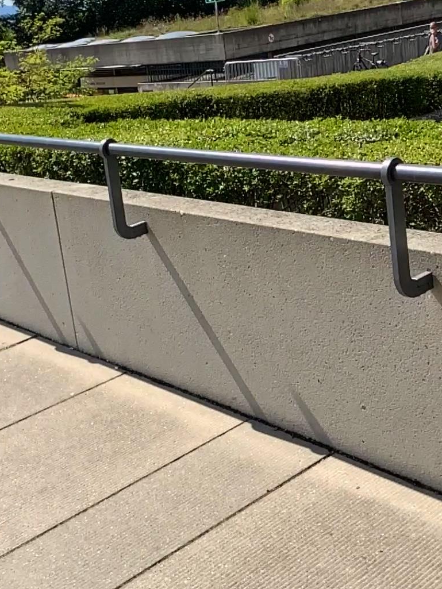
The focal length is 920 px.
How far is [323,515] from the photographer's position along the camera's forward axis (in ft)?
9.22

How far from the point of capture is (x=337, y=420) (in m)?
3.15

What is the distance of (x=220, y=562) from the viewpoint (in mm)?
2640

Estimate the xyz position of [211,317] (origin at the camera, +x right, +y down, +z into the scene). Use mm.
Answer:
(-36, 85, 3484)

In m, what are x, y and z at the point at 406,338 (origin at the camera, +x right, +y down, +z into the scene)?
(0.56, 0.13, 2.82)

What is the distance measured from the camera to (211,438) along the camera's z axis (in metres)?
3.34

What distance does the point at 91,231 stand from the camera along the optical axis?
3.94m

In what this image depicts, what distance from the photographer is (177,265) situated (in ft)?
11.6

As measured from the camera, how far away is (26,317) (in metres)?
4.55

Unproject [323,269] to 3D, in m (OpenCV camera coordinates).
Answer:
(0.33, -0.08, 3.00)

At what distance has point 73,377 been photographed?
4.03m

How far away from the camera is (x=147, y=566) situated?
8.71 feet
